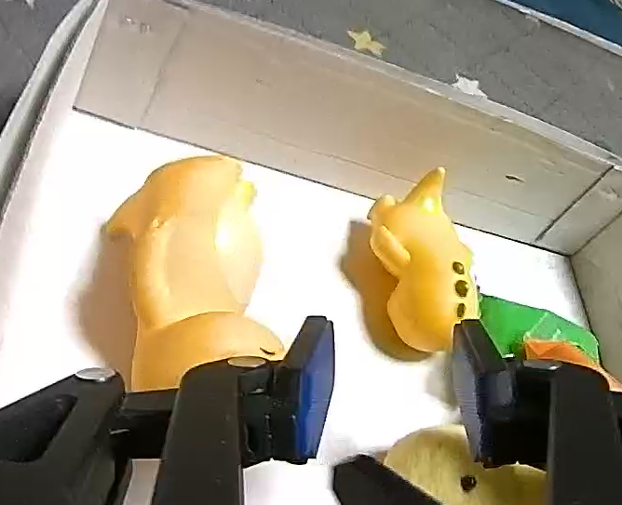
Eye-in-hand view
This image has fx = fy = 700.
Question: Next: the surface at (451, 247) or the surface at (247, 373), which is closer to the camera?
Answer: surface at (247, 373)

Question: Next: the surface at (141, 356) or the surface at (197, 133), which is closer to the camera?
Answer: surface at (141, 356)

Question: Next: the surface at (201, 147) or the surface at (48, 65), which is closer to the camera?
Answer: surface at (48, 65)

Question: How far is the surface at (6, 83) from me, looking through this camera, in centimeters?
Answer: 28.2

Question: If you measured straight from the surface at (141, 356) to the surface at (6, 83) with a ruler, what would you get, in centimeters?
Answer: 15.8

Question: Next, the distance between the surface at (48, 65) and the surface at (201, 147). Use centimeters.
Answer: 10.2

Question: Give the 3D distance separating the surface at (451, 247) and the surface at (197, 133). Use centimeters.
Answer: 11.6

